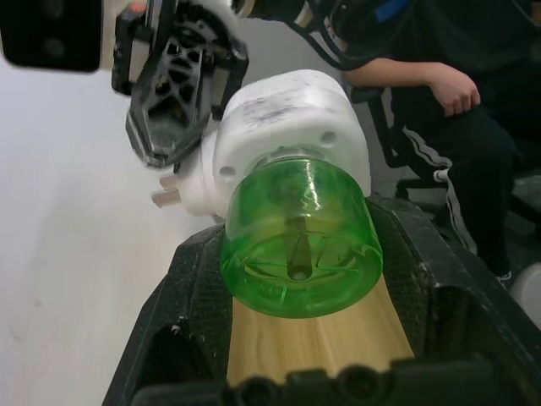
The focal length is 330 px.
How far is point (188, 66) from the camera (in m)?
0.136
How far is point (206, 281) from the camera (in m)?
0.074
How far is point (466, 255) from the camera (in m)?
0.066
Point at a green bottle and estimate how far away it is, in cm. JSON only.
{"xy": [301, 251], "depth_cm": 8.2}
